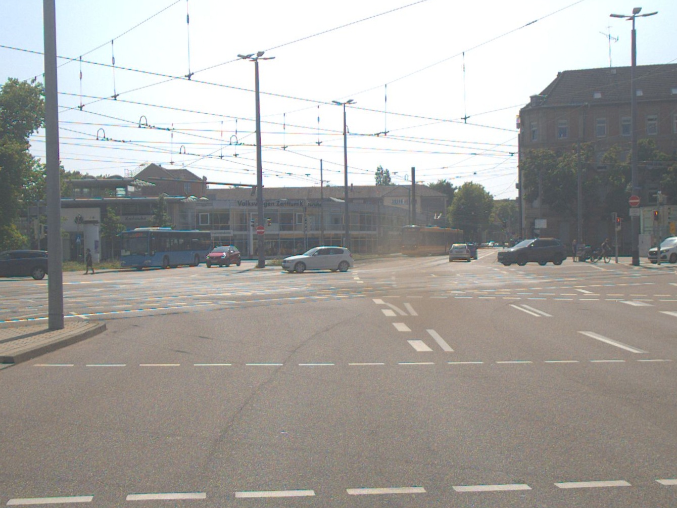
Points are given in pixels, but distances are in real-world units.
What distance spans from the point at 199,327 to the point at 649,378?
8.61 metres

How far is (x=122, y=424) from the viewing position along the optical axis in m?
7.06

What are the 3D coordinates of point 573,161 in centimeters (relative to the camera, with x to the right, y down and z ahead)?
(2273, -852, 7961)

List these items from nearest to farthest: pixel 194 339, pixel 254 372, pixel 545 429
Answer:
pixel 545 429 < pixel 254 372 < pixel 194 339

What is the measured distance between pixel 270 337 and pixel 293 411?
6476 mm

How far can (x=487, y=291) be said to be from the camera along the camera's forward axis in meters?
25.5

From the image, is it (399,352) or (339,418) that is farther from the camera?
(399,352)

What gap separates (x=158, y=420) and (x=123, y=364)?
3.87 meters

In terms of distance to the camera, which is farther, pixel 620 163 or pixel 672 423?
pixel 620 163

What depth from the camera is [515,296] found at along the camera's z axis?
77.1 feet

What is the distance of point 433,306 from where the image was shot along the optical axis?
2054cm

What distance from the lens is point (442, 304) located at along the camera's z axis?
2140cm

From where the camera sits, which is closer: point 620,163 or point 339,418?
point 339,418

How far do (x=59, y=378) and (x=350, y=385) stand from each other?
11.4 feet

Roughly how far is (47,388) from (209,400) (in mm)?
1906

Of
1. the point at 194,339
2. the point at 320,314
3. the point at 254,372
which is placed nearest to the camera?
the point at 254,372

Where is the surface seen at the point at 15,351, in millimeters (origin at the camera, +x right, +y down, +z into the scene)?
(-4373, 1264, 10957)

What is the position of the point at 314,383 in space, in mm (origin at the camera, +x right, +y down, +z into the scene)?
(-278, 1432, 9453)

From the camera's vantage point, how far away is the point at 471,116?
2911 cm

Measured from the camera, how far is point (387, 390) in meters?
8.95

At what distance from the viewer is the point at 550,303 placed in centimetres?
2191

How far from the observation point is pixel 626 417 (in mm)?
7561

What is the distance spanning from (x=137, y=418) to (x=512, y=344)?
756cm
